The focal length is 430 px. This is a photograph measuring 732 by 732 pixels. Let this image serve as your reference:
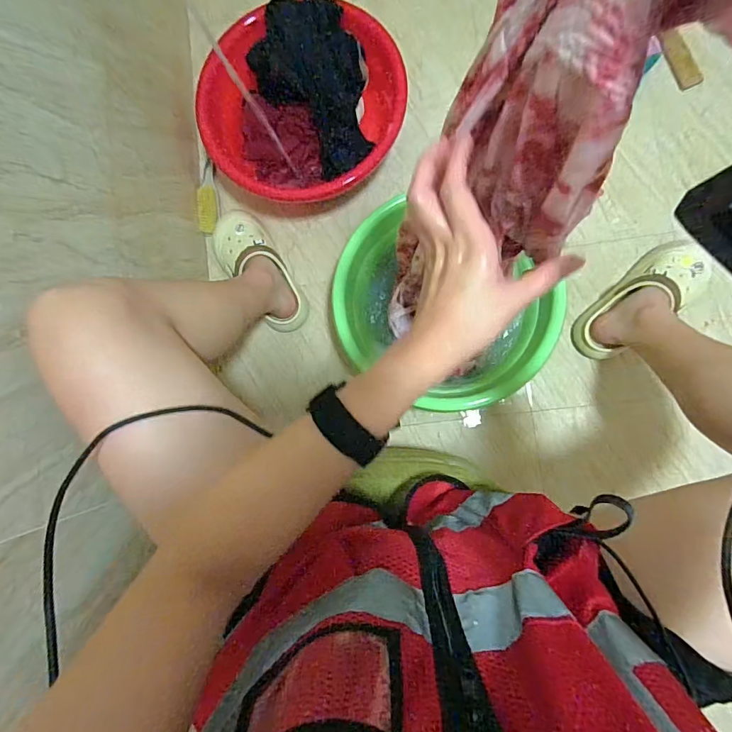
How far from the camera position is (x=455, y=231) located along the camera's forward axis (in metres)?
0.290

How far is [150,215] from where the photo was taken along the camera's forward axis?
26.25 inches

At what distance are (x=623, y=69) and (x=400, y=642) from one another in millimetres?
317

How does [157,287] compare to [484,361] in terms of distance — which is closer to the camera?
[157,287]

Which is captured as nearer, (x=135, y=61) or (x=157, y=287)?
(x=157, y=287)

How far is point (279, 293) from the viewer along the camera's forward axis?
30.08 inches

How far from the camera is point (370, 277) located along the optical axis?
762 mm

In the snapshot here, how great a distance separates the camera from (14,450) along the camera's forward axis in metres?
0.404

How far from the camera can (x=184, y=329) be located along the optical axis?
472 mm

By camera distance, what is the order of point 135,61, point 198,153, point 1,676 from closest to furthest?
1. point 1,676
2. point 135,61
3. point 198,153

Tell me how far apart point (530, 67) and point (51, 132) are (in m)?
0.511

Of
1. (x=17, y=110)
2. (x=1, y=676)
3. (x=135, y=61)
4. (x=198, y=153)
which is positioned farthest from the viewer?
(x=198, y=153)

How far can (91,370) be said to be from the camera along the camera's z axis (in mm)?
356

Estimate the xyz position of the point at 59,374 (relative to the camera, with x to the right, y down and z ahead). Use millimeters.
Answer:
(-252, 7, 351)

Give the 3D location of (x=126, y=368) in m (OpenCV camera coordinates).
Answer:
(-0.207, 0.002, 0.369)

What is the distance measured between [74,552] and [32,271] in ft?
0.957

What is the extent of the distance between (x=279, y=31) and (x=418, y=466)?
73.1cm

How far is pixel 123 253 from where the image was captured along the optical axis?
58.0 centimetres

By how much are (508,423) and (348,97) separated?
65.9 cm

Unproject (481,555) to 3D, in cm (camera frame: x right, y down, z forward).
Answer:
(9.7, 15.9, 36.0)

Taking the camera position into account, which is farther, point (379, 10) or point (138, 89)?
point (379, 10)

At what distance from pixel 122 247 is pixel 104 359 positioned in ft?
0.956

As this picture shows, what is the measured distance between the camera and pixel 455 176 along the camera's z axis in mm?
282
